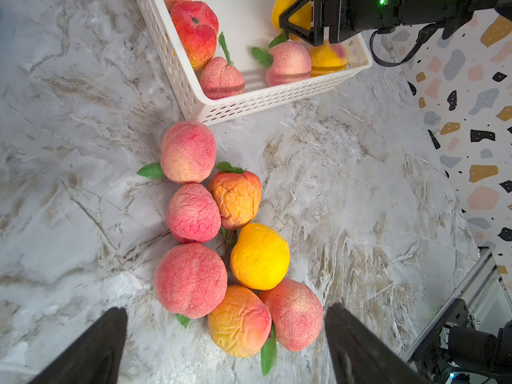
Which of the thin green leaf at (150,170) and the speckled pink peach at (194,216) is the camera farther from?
The thin green leaf.
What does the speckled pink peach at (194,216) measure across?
Approximately 54 mm.
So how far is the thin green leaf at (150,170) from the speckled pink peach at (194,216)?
Approximately 89 mm.
